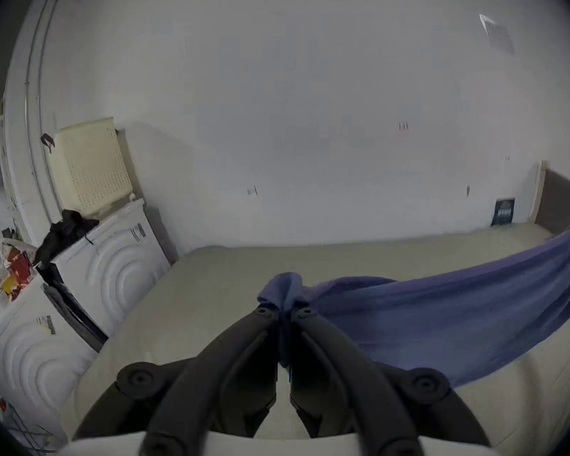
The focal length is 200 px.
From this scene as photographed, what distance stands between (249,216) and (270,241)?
157mm

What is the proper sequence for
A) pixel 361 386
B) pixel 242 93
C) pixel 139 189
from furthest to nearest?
pixel 139 189 → pixel 242 93 → pixel 361 386

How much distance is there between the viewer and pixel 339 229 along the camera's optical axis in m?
0.845

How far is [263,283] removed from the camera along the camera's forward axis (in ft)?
2.304

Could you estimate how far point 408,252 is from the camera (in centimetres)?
67.6

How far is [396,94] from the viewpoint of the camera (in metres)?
0.537

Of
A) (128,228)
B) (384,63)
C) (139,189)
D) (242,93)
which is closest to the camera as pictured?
(384,63)

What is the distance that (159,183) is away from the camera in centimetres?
92.6

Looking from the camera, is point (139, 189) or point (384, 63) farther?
point (139, 189)

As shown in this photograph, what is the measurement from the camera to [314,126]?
26.12 inches

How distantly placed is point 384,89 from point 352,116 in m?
0.166

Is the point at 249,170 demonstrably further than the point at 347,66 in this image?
Yes

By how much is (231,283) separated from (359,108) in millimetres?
803

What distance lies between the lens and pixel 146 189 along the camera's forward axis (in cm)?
96.2

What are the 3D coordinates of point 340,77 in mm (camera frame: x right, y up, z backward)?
(197, 528, -554)

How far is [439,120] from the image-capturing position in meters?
0.536

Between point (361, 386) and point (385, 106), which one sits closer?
point (361, 386)

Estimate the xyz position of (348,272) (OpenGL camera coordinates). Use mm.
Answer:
(221, -156, -669)

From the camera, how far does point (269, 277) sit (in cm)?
72.9

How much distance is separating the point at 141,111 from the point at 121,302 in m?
0.939

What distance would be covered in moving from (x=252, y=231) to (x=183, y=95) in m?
0.714

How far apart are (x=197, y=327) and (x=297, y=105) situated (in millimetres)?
834

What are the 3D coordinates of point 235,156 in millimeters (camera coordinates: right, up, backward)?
(-207, 296, -778)
